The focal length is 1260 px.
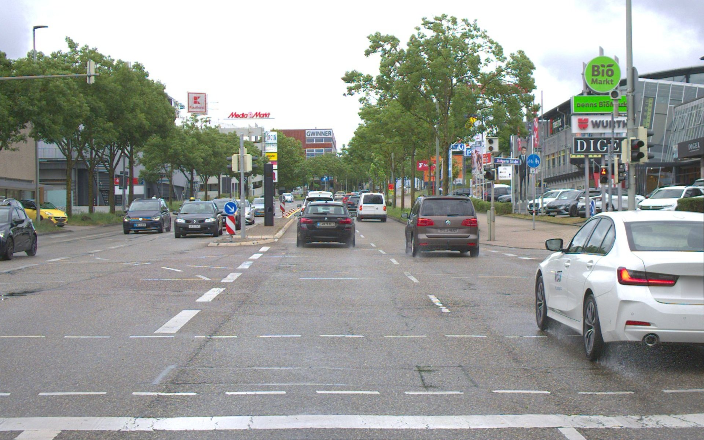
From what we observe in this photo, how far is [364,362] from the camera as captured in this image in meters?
11.5

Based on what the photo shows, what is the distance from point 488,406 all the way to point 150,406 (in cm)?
246

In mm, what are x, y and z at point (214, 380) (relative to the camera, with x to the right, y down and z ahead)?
(-1112, 1343, 10330)

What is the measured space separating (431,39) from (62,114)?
58.0ft

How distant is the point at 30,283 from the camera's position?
22.2 m

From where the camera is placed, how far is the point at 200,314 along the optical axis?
52.6 feet

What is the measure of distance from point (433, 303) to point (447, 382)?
7597 mm

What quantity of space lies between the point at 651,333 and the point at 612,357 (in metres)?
0.68

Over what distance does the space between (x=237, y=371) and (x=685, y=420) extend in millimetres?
3892

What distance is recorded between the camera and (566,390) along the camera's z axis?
1013 cm

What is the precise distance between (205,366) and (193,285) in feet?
33.6

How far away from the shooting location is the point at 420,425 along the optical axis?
849 centimetres

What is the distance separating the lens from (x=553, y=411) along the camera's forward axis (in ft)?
29.4

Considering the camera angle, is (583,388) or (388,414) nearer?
(388,414)

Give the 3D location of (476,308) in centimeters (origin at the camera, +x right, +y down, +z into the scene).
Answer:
(175, 127, 1733)

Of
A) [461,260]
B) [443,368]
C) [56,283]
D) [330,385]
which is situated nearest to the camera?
[330,385]

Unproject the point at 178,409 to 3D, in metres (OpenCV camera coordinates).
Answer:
(-1.20, 1.36, 8.83)

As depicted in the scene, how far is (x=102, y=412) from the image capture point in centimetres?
864

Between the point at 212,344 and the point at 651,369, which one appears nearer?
the point at 651,369

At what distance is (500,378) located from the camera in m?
10.6

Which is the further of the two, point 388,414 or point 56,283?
point 56,283

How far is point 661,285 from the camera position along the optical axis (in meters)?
10.8

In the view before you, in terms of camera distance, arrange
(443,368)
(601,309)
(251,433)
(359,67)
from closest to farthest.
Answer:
(251,433)
(443,368)
(601,309)
(359,67)
